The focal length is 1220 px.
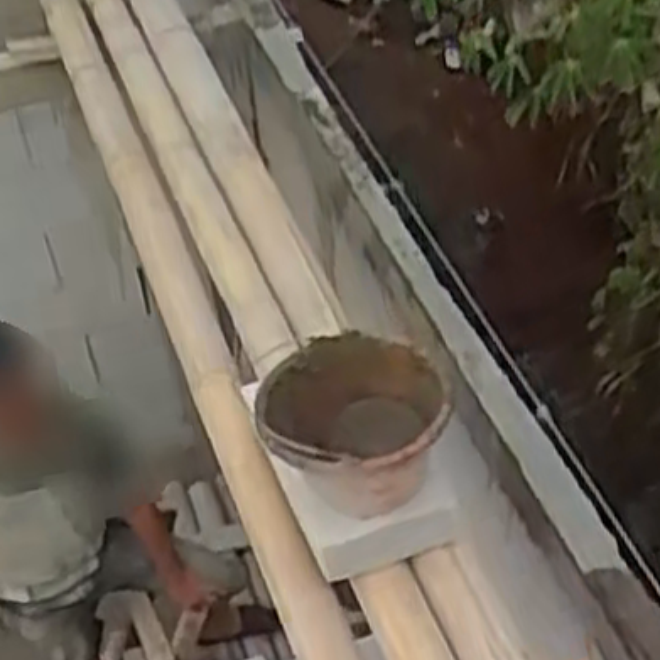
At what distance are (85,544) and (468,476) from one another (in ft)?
4.609

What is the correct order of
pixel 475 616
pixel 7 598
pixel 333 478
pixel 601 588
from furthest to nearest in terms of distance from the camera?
pixel 7 598 → pixel 601 588 → pixel 475 616 → pixel 333 478

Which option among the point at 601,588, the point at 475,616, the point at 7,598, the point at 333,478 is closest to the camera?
the point at 333,478

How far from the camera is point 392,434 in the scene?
161.5 cm

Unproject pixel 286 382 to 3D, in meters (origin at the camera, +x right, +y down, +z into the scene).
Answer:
(-0.058, 0.070, 1.601)

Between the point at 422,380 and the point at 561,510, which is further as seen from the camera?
the point at 561,510

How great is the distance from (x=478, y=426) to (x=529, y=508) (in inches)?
8.04

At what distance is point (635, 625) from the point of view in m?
1.908

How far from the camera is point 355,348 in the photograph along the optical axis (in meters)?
1.661

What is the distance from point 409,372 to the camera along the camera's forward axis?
1644 mm

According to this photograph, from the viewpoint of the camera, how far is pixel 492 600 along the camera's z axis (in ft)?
5.506

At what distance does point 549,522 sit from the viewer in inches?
78.29

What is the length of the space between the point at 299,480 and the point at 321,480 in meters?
0.028

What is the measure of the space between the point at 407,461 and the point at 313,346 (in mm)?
211

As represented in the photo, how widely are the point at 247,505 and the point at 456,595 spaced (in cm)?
58.7

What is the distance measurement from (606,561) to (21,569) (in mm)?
1382

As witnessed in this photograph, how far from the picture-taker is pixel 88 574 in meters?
2.844

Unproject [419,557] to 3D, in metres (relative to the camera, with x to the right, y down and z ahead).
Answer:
(0.122, 0.311, 1.642)

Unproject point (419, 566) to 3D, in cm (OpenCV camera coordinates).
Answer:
(12.3, 32.4, 164.6)

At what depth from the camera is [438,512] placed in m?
1.636

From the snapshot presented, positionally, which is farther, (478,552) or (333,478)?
(478,552)

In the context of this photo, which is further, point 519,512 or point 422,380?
point 519,512

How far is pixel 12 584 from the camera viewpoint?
2.707 m
